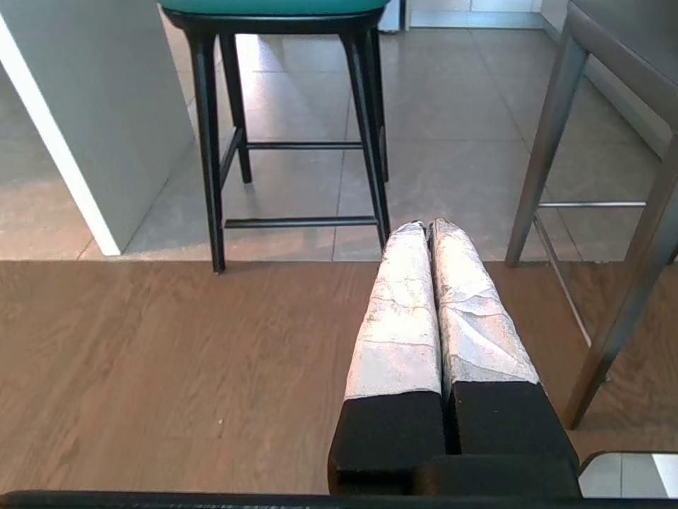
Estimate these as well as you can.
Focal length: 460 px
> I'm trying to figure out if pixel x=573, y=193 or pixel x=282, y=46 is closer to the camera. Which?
pixel x=573, y=193
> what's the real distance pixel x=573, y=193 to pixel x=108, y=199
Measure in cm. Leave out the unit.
122
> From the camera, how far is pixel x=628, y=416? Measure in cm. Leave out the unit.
78
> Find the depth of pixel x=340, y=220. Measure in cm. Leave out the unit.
102
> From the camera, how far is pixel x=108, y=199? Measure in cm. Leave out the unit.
112
